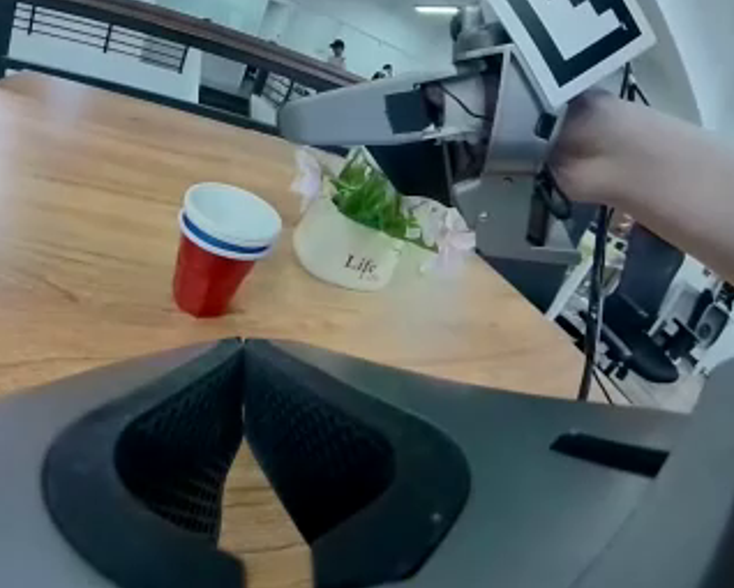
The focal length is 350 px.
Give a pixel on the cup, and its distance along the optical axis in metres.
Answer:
(225, 250), 0.224 metres

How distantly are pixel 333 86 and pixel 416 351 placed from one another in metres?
0.839

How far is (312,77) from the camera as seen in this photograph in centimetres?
85.0

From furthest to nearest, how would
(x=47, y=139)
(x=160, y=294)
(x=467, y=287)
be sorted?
(x=467, y=287), (x=47, y=139), (x=160, y=294)

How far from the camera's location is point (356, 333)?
369mm

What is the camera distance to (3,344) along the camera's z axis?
0.146m

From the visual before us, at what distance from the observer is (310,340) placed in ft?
1.062

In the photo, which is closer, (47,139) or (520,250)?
(520,250)

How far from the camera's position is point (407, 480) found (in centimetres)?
6.2

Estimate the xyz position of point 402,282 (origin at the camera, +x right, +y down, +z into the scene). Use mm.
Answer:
(50, -15, 514)

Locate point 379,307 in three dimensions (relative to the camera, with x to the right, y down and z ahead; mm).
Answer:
(15, 16, 431)

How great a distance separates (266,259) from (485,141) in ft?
0.900

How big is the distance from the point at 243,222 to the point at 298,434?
0.215 m

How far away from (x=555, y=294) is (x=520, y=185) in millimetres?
1418

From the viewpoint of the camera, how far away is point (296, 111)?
155 mm

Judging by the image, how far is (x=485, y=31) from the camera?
0.470 feet

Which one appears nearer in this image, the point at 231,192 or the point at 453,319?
the point at 231,192

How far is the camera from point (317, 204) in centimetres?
40.0
